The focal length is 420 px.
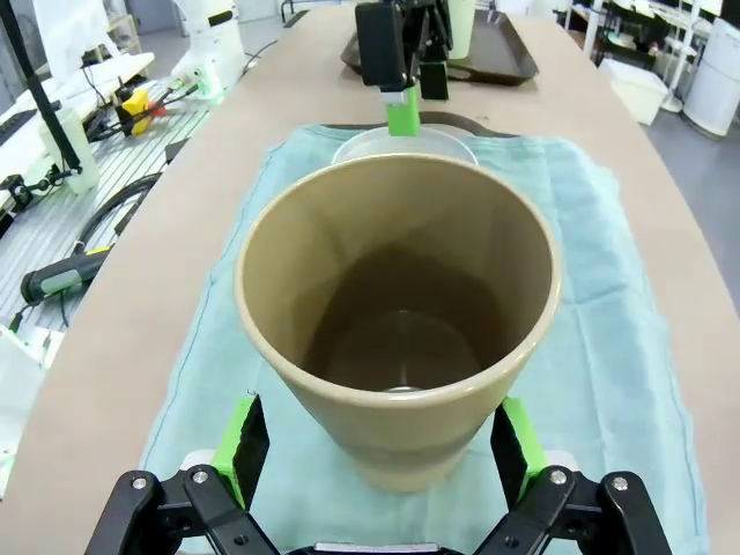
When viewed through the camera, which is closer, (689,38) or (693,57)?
(689,38)

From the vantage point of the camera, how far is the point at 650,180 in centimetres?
39.2

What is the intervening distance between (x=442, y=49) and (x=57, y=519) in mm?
468

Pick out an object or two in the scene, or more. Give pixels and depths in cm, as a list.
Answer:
- tilted tan cup (398, 317): 16.6 cm

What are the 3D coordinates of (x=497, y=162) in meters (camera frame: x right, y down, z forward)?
(0.118, -0.121, 0.379)

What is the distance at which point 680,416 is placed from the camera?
22.9cm

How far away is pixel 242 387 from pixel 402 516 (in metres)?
0.12

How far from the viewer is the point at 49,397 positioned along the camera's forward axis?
0.828 ft

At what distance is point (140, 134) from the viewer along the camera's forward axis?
0.77 meters

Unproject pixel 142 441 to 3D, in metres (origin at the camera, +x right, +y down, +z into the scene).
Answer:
(-0.154, 0.102, 0.237)

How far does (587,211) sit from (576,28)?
343.5 cm

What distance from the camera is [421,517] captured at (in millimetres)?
201

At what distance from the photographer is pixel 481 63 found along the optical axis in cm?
57.3

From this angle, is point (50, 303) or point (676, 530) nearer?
point (676, 530)

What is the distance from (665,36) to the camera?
2070mm

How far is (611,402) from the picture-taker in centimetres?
22.4

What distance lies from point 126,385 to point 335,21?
80.1cm

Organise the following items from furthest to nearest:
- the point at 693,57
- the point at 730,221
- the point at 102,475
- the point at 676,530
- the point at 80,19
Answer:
1. the point at 693,57
2. the point at 730,221
3. the point at 80,19
4. the point at 102,475
5. the point at 676,530
